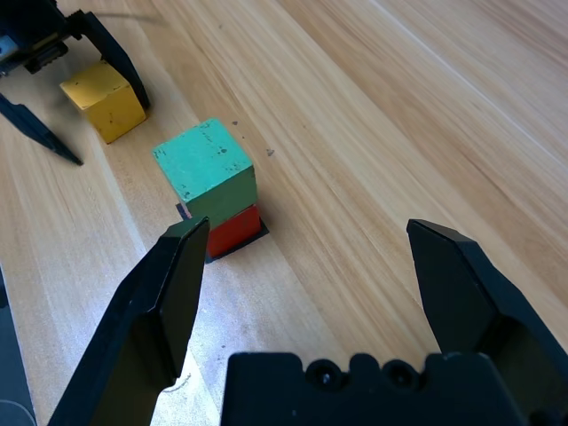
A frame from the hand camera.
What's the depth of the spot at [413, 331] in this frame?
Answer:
approximately 21.4 centimeters
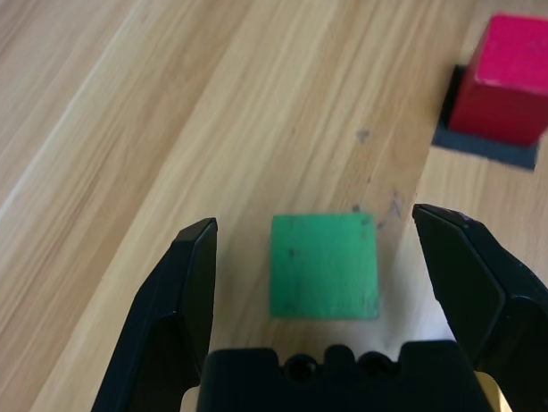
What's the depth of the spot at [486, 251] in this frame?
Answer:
approximately 8.7 centimeters
